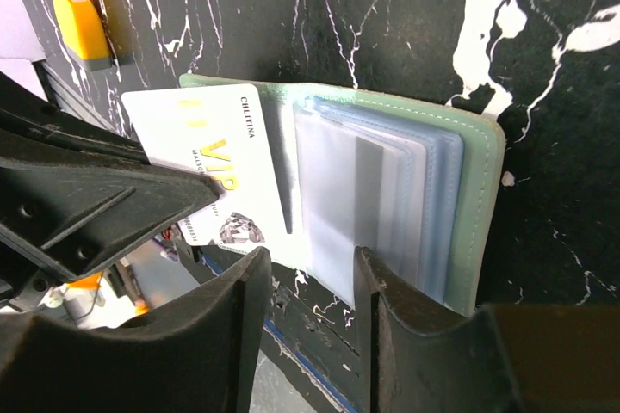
Distance, please: fingertips to the card holder at pixel (479, 131).
roughly 0.079 m
how far left or right do the fingers have to go to be in line with the pale credit card
0.045 m left
how much further does the gripper need to advance to be level with the pale credit card
roughly 0.042 m
